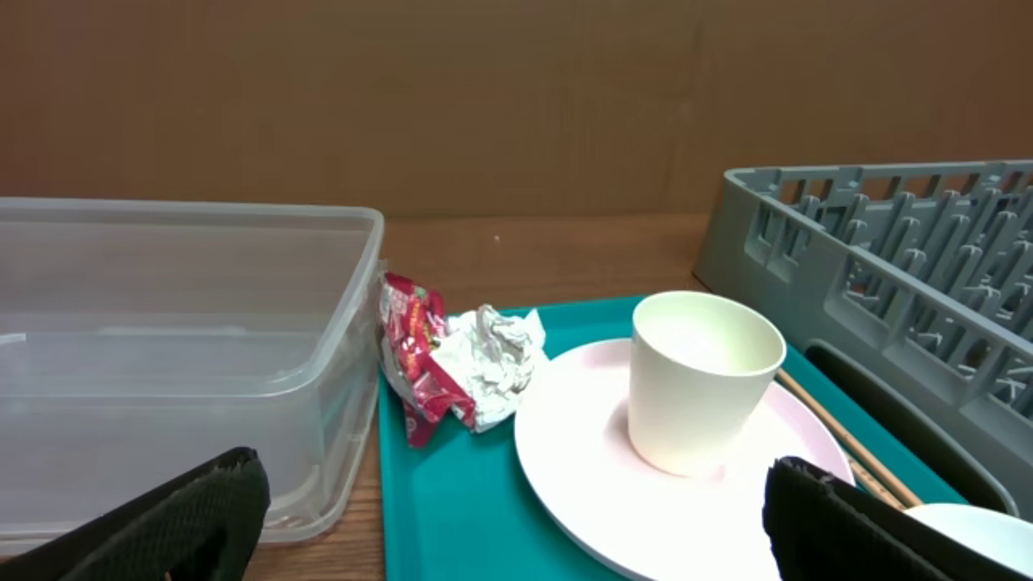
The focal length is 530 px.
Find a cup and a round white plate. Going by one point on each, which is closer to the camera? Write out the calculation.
Cup: at (707, 352), depth ≈ 30.4 cm
Round white plate: at (672, 526), depth ≈ 26.9 cm
Depths: 26.9 < 30.4
Closer: round white plate
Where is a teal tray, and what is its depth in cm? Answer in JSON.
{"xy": [472, 530], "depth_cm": 26.5}
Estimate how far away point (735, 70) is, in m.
0.592
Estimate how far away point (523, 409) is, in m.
0.313
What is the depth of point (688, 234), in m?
0.607
